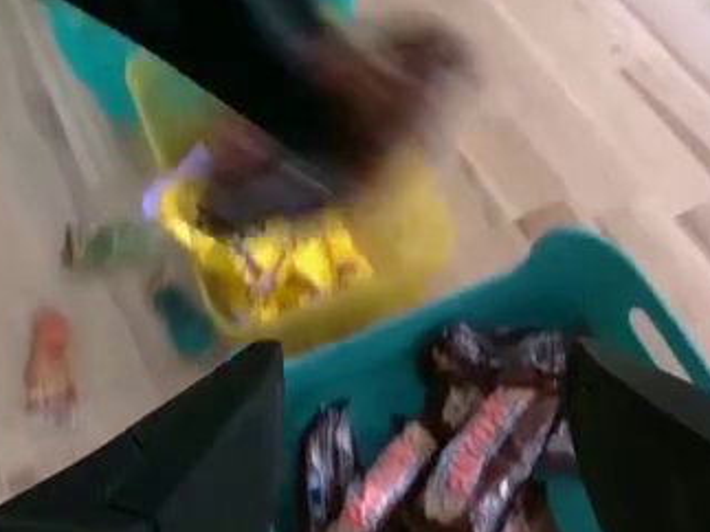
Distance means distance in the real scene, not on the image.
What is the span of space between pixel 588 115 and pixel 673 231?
98 mm

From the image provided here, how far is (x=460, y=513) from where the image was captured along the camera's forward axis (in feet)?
1.011

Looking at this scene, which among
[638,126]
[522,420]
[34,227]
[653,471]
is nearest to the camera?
[653,471]

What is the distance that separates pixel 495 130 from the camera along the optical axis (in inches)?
18.27

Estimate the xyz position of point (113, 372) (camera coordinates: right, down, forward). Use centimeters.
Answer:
(-12.9, 5.7, 38.5)

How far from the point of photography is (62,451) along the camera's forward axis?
36.6 centimetres

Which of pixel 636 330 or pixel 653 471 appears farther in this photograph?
pixel 636 330

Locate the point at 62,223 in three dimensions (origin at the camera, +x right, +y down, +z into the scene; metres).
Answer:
(-0.174, -0.026, 0.426)

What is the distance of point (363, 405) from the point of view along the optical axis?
36.9 centimetres

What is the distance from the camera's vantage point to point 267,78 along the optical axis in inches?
6.78

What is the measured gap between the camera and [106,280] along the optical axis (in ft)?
1.343

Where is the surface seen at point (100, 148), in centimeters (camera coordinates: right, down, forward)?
(-16.2, -7.5, 45.2)

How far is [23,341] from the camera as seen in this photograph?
39.2cm

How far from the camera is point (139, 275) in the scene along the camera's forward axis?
0.411 m

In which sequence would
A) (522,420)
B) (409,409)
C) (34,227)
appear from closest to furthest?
(522,420)
(409,409)
(34,227)

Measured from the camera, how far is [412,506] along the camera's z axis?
31.6 cm

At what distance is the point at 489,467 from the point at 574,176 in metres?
0.210

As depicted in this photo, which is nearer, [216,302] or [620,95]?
[216,302]

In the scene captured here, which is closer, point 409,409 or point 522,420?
point 522,420

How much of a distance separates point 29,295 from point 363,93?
0.983 ft

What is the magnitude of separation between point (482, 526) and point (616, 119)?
291mm

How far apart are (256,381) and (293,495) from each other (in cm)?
26.7

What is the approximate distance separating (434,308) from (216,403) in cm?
27.6
